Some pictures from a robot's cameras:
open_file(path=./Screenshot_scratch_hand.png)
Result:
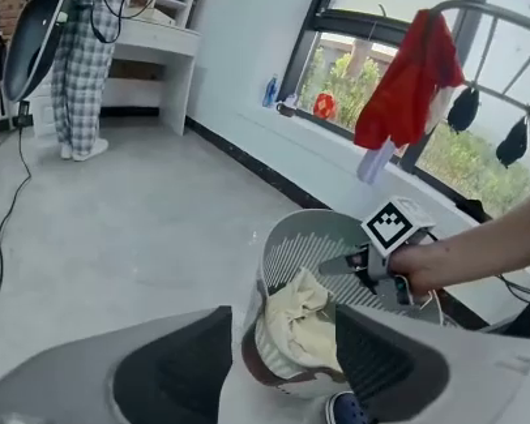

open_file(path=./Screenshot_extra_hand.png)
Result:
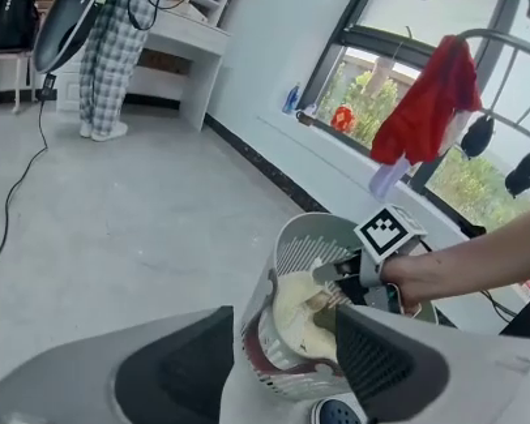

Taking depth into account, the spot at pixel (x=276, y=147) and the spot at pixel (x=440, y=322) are 123.9cm apart.
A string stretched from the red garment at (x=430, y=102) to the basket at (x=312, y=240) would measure 43.6cm.
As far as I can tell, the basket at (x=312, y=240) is 43.9cm from the camera.
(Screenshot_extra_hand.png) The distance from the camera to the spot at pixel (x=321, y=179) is 95.0cm.
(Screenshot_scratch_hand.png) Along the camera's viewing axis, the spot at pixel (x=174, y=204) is 77.2cm out.
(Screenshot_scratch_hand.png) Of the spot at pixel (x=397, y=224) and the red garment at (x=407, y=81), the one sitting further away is the red garment at (x=407, y=81).
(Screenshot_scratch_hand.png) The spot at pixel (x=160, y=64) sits 140.9cm from the camera.
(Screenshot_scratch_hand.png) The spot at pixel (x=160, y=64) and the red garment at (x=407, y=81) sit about 192.7cm from each other.
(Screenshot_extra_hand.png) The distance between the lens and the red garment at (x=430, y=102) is 33.0cm.
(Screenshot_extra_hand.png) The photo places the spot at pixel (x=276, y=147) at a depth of 114.3cm.
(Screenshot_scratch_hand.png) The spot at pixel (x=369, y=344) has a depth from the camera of 6.0cm.
